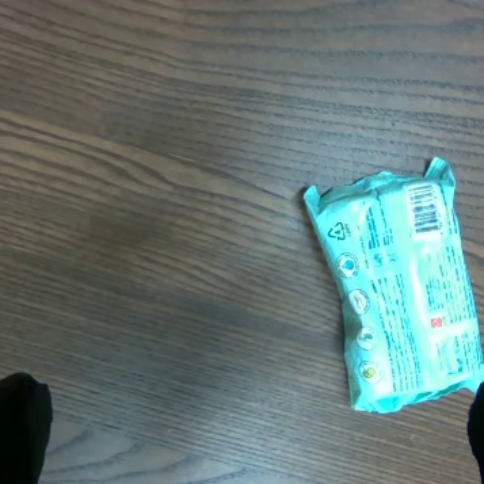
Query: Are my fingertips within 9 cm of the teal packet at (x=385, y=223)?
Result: no
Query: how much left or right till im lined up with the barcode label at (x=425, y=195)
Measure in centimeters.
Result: 9 cm right
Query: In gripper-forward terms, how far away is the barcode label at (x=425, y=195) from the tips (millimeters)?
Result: 142 mm
